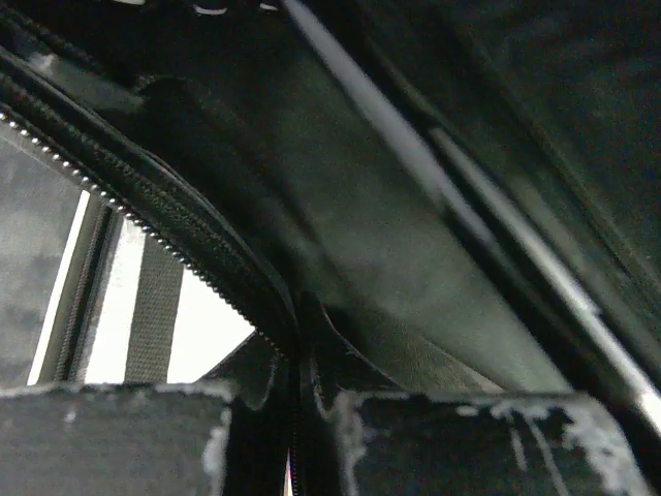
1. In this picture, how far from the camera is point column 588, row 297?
22.9 cm
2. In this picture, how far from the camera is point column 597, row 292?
22.9 cm
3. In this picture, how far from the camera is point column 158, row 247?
20.1 cm
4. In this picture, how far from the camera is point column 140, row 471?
2.9 cm
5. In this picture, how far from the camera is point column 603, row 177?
23.7 cm
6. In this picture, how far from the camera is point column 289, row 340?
10.2 cm
